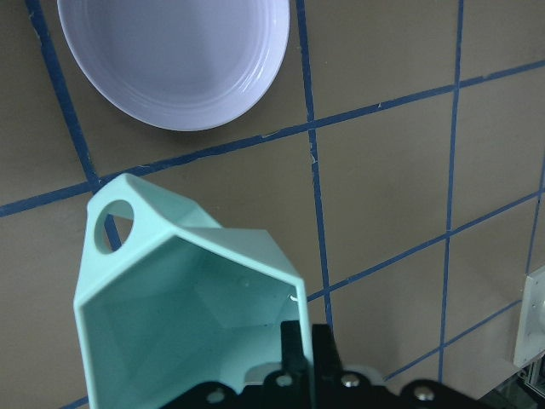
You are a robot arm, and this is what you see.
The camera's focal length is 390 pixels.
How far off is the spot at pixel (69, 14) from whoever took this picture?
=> 301 mm
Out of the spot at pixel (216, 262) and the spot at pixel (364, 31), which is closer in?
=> the spot at pixel (216, 262)
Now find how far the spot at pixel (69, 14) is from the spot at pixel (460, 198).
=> 582 mm
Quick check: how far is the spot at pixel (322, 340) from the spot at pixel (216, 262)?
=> 88 mm
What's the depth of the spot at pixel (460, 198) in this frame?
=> 636 mm
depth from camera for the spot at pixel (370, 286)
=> 602 mm
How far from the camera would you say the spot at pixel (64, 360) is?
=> 414 mm
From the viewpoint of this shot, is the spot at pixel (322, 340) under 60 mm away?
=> no
